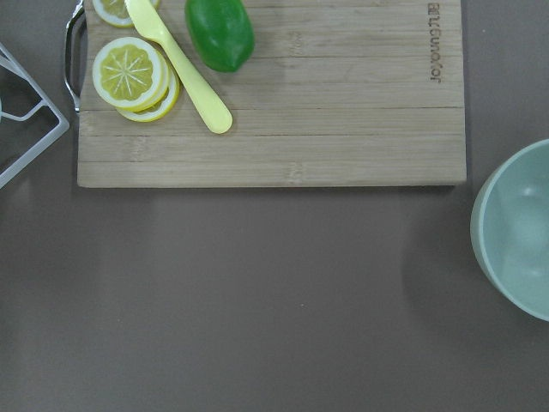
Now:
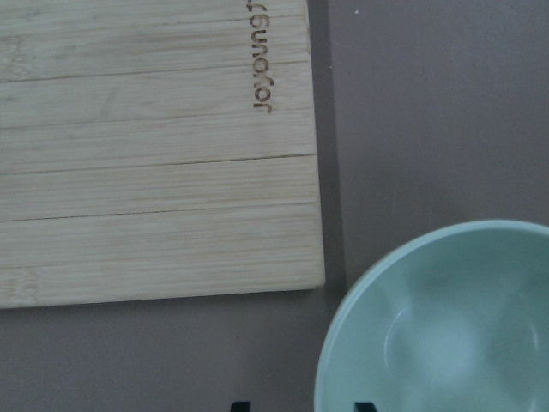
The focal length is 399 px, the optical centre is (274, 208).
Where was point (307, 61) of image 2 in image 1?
[461, 56]
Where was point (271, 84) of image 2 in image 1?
[441, 67]
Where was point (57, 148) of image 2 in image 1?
[317, 95]
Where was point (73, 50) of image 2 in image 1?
[329, 41]
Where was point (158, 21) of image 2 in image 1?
[378, 29]
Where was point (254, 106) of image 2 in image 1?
[430, 78]
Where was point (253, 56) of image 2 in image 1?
[431, 51]
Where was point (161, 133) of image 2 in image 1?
[377, 91]
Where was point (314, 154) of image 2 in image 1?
[463, 107]
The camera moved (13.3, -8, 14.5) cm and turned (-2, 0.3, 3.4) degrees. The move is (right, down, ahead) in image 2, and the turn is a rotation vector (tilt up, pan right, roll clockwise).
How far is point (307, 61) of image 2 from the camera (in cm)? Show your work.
Match in image 1: (461, 56)
Lens distortion: small
Corrected for the turn = (461, 56) rotated by (2, -0.3, -3.4) degrees = (451, 29)
Disparity in x = 451 - 307 = 144 px
Pixels from centre = 451 - 274 = 177 px
Depth = (focal length * move right - pixels from centre * move ahead) / disparity = (399 * 13.3 - 177 * 14.5) / 144 = (5306.7 - 2566.5) / 144 = 2740.2 / 144 = 19.0 cm
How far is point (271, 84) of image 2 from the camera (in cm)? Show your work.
Match in image 1: (441, 67)
Lens distortion: small
Corrected for the turn = (441, 67) rotated by (2, -0.3, -3.4) degrees = (432, 42)
Disparity in x = 432 - 271 = 161 px
Pixels from centre = 432 - 274 = 158 px
Depth = (focal length * move right - pixels from centre * move ahead) / disparity = (399 * 13.3 - 158 * 14.5) / 161 = (5306.7 - 2291) / 161 = 3015.7 / 161 = 18.7 cm
